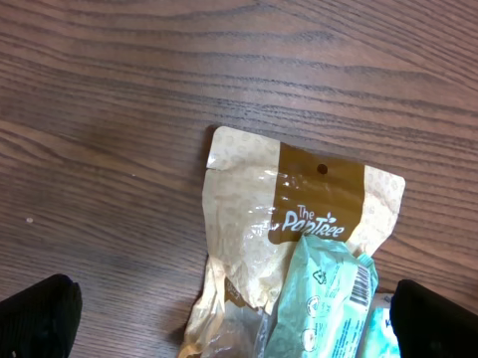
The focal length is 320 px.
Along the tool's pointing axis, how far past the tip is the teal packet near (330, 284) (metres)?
Approx. 0.082m.
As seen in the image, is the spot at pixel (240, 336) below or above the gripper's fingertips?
In the image, the spot at pixel (240, 336) is below the gripper's fingertips.
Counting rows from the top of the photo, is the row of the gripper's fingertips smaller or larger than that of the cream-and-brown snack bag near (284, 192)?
The row number is larger for the gripper's fingertips.
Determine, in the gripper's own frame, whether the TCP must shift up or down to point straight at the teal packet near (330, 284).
It's down in the gripper's frame.
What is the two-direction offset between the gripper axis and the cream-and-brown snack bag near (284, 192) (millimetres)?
Move 32mm right and 23mm down.
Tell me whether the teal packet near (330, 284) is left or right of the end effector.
The teal packet near (330, 284)? right.
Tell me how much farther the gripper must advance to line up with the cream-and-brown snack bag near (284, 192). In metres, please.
It's 0.106m.
